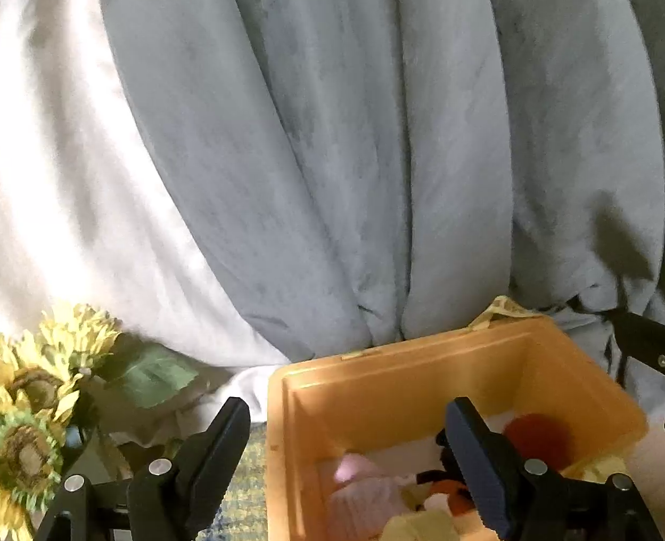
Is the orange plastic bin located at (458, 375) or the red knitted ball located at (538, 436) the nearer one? In the depth comparison of the orange plastic bin located at (458, 375) and the red knitted ball located at (538, 436), the closer one is the red knitted ball.
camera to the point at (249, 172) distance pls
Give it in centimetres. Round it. The distance between the lens and the point at (249, 172) is 24 centimetres.
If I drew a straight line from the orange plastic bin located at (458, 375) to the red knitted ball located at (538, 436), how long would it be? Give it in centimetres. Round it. The distance of the orange plastic bin located at (458, 375) from the red knitted ball located at (538, 436) is about 11 centimetres.
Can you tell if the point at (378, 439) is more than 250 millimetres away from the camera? yes
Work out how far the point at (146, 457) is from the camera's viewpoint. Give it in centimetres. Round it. The point at (146, 457) has a depth from the camera of 36 centimetres.
